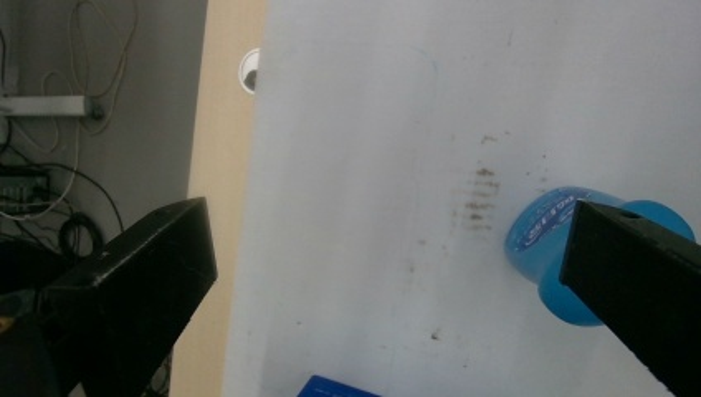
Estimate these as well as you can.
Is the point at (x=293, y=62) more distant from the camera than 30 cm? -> Yes.
